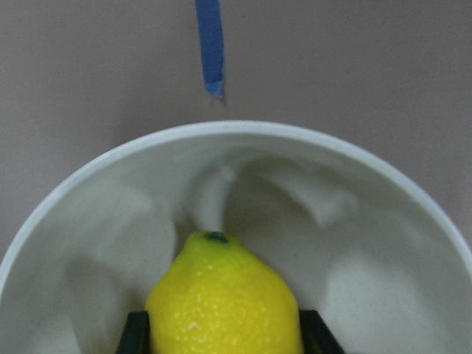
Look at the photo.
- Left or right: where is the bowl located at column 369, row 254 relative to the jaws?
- Right.
